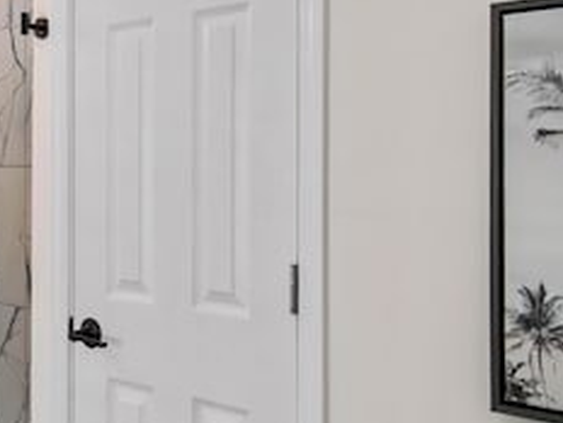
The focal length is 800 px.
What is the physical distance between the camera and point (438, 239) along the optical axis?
1394 millimetres

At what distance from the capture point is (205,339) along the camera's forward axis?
1.70 metres

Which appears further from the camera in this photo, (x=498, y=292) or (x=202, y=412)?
(x=202, y=412)

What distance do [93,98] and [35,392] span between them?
0.78m

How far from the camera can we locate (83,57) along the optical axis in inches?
73.2

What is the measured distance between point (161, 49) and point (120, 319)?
625 millimetres

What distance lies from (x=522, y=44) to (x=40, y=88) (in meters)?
1.21

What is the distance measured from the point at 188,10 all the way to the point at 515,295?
86 centimetres

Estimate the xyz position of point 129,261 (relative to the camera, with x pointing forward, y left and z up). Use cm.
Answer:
(181, 35, -11)

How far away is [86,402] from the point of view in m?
1.91

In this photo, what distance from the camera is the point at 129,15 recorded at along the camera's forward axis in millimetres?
1760

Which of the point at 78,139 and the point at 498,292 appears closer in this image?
the point at 498,292

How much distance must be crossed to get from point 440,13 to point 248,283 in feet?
2.10

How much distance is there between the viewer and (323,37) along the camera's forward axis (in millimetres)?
1484

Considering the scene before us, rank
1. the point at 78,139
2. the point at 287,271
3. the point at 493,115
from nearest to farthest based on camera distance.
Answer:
the point at 493,115, the point at 287,271, the point at 78,139

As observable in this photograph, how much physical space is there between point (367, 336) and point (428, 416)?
16 cm

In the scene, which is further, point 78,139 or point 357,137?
point 78,139

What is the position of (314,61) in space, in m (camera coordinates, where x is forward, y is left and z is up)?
(1.50, -0.06, 0.28)

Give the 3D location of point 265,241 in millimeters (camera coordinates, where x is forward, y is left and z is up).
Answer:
(1598, 36, -57)

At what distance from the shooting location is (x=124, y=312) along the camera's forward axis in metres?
1.83

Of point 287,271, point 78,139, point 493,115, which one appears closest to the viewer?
point 493,115

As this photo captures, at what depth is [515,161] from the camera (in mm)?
1284

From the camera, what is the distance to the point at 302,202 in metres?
1.53
